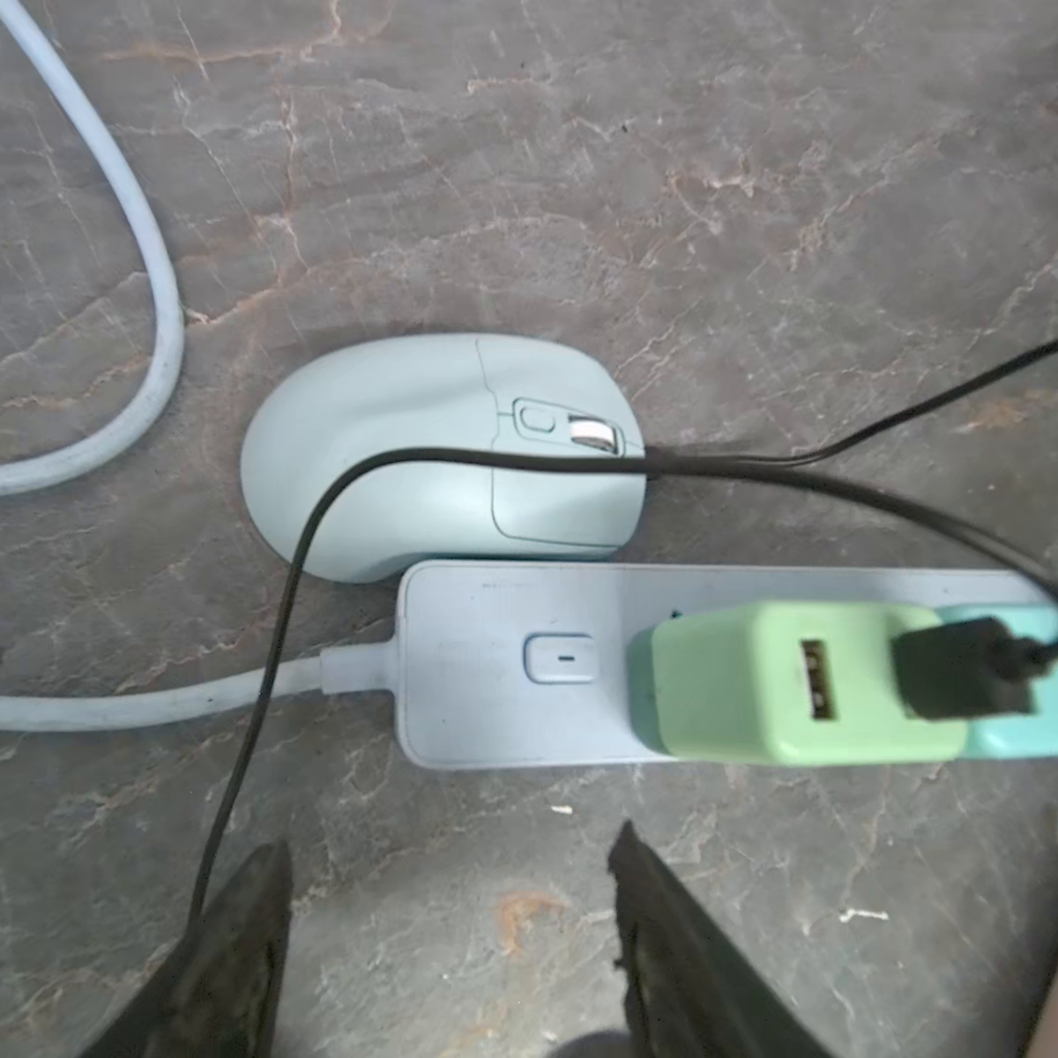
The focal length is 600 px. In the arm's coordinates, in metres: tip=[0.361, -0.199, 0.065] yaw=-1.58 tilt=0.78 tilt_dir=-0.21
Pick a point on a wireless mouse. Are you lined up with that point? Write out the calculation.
Wireless mouse: pixel (427, 391)
Going straight down, the gripper lands at: (402, 815)
Offset right in the image ≈ -0.001 m
Offset up in the image ≈ 0.092 m
Image right, in the arm's axes = (cos(yaw), sin(yaw)) = (cos(-1.58), sin(-1.58)) = (-0.009, -1.000)
Image up, in the arm's axes = (-sin(yaw), cos(yaw)) = (1.000, -0.009)
Move = offset right · image right + offset up · image up = -0.001 · (-0.009, -1.000) + 0.092 · (1.000, -0.009) = (0.092, 0.000) m
Goal = tip + move = (0.361, -0.199) + (0.092, 0.000) = (0.453, -0.199) m
Length of the move = √(0.092² + 0.000²) = 0.092 m
Lined up (within 0.02 m)? 0.092 ≥ 0.02, so no
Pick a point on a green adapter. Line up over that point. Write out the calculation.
Green adapter: pixel (762, 681)
Going straight down, the gripper lands at: (402, 815)
Offset right in the image ≈ 0.050 m
Offset up in the image ≈ 0.026 m
Image right, in the arm's axes = (cos(yaw), sin(yaw)) = (cos(-1.58), sin(-1.58)) = (-0.009, -1.000)
Image up, in the arm's axes = (-sin(yaw), cos(yaw)) = (1.000, -0.009)
Move = offset right · image right + offset up · image up = 0.050 · (-0.009, -1.000) + 0.026 · (1.000, -0.009) = (0.026, -0.050) m
Goal = tip + move = (0.361, -0.199) + (0.026, -0.050) = (0.387, -0.249) m
Length of the move = √(0.026² + (-0.050)²) = 0.056 m
Lined up to begin with (within 0.02 m)? 0.056 ≥ 0.02, so no
